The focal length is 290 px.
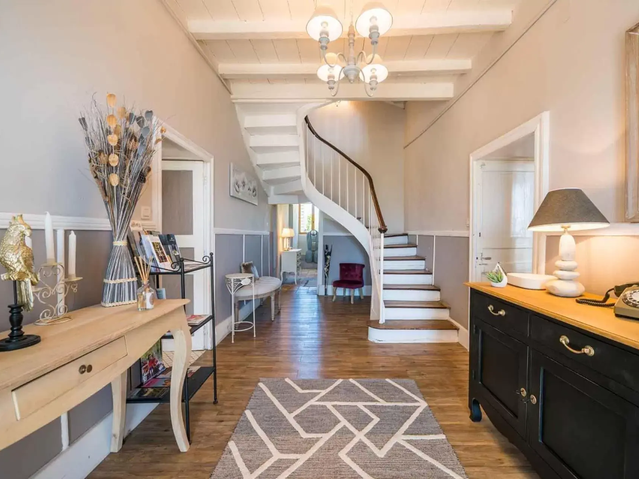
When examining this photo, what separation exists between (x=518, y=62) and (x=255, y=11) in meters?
2.22

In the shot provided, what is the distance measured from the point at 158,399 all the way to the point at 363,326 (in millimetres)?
2739

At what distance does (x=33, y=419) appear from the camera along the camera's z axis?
0.84 meters

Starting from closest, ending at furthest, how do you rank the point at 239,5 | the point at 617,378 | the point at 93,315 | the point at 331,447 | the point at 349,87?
the point at 617,378, the point at 93,315, the point at 331,447, the point at 239,5, the point at 349,87

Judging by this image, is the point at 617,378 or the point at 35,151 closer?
the point at 617,378

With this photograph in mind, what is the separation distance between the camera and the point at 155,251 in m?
1.83

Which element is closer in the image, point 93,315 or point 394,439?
point 93,315

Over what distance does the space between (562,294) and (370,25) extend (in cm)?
196

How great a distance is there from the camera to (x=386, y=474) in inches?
60.4

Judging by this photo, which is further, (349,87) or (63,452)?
(349,87)

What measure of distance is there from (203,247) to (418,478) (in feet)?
8.76

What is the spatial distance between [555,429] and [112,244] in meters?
2.31

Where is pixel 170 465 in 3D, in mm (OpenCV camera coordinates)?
(-824, 1262, 1667)

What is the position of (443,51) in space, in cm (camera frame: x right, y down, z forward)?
(129, -194, 294)

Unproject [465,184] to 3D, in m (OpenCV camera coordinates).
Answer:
(1.65, -0.62, 3.18)

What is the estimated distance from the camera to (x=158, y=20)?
228 cm

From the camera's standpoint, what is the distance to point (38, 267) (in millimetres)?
1391

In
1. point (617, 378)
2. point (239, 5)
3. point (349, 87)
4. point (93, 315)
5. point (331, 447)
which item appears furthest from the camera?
point (349, 87)

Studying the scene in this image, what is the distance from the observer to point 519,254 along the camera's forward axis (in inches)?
121

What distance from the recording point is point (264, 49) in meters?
2.98

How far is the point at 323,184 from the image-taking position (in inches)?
202

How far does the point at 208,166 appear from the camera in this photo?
3.18m

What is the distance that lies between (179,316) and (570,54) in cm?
287
